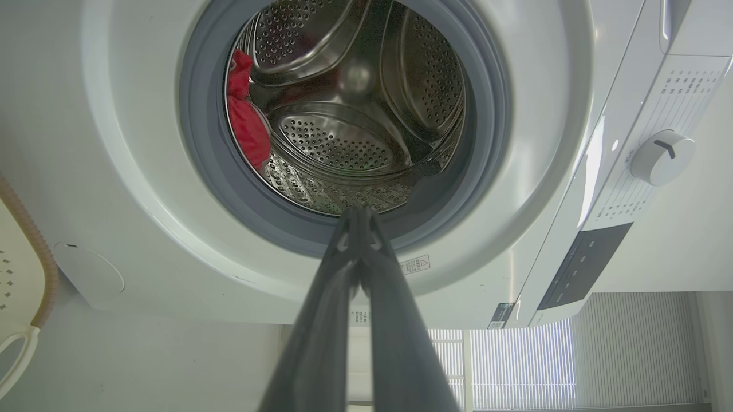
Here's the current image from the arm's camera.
As far as I can tell, the clothes @ <247, 122> are 42 cm from the camera.
The point at <613, 118> sits 27 cm from the camera.
The point at <365, 146> sits 74 cm from the camera.
In this image, the depth of the point at <254, 94> is roughly 65 cm.
Comparing the point at <509, 114> with the point at <332, 149>, the object at greater depth is the point at <332, 149>.
The camera sees the point at <115, 88> at a depth of 28 cm.
